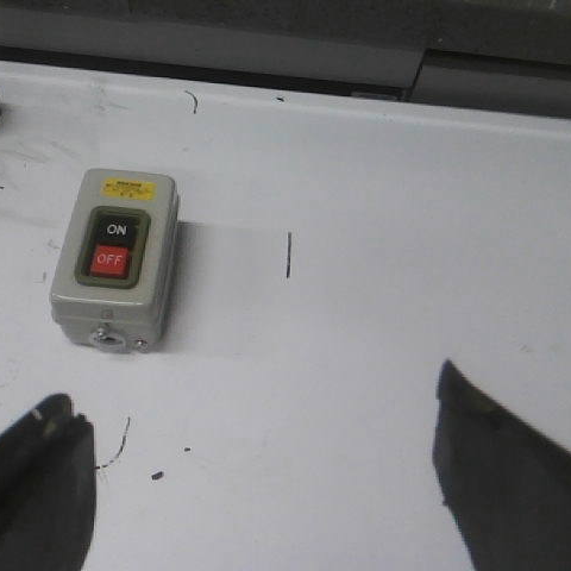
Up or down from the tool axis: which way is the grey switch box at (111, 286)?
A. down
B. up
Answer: A
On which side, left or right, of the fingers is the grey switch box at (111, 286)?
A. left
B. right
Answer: A
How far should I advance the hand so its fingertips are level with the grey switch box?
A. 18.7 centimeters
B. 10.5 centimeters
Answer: A
